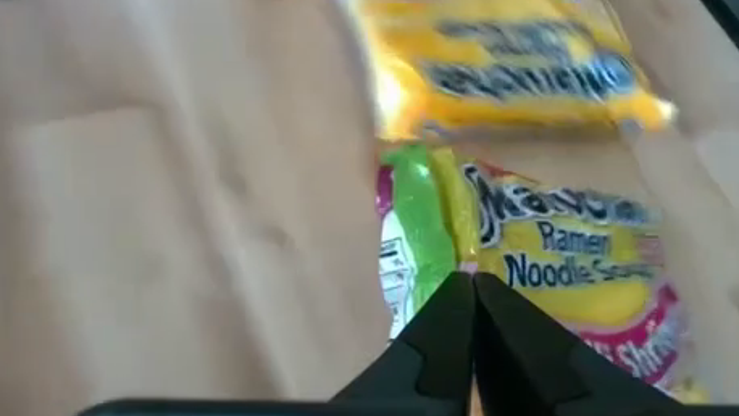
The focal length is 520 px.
**Question:** Which has more distance from the camera: pixel (521, 166) or pixel (571, 328)?
**Answer:** Pixel (521, 166).

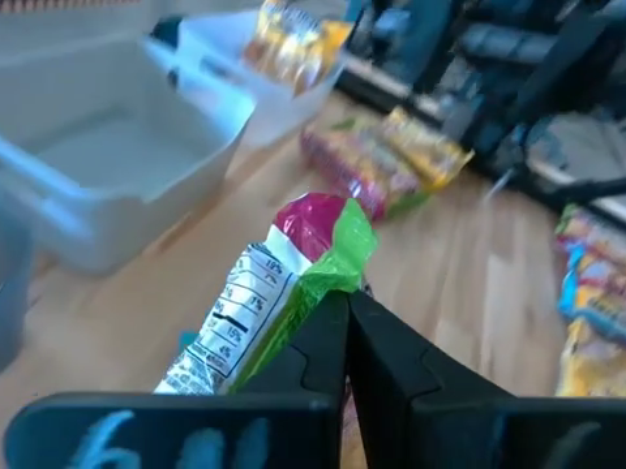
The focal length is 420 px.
**Question:** Which has more distance from the camera: pixel (58, 33) or pixel (359, 227)?
**Answer:** Pixel (58, 33).

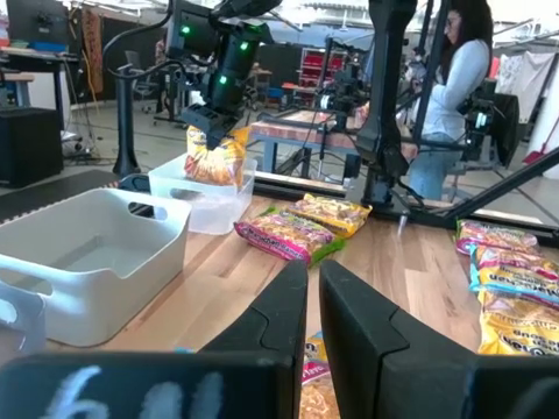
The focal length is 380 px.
**Question:** Which has more distance from the camera: pixel (478, 205) or pixel (523, 91)?
**Answer:** Pixel (523, 91).

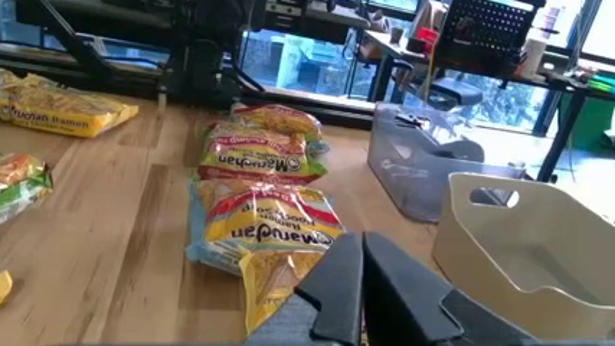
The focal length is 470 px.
**Question:** Which has more distance from the camera: pixel (572, 87) or pixel (535, 6)?
**Answer:** Pixel (572, 87).

